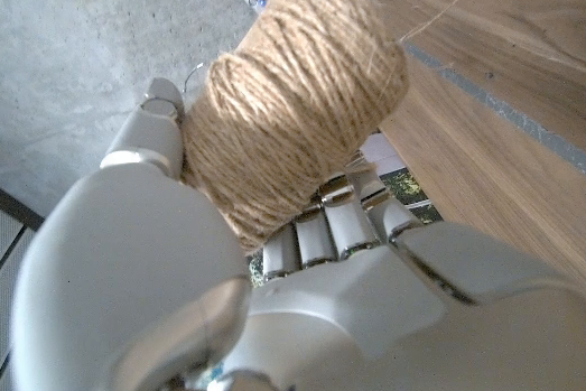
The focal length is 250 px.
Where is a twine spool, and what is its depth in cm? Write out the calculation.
Position in the image: (303, 92)
Edge pixels: (228, 54), (348, 161)
Apparent size = sqrt((348 - 228)^2 + (161 - 54)^2) = 161 px
Physical size ≈ 5.8 cm
Depth = focal length * physical size / apparent size = 250 * 5.8 / 161 = 9.0 cm
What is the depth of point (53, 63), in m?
0.826
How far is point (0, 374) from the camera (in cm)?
94.9
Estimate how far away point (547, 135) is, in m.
0.293
